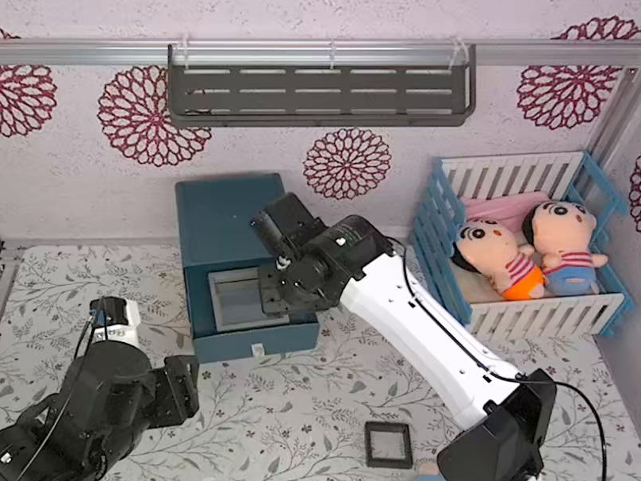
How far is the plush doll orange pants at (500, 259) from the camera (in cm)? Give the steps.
Edge pixels: (456, 231), (543, 287)
Physical size ≈ 18.0 cm
Size in pixels = sqrt((543 - 456)^2 + (287 - 231)^2) = 103 px
Focal length ≈ 590 px
Depth = focal length * physical size / size in pixels = 590 * 18.0 / 103 = 103.1 cm
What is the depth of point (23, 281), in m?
1.185
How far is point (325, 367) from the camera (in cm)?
105.3
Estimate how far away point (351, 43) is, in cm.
94.9
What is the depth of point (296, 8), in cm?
91.7
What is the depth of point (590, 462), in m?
0.934
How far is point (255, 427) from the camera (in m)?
0.971
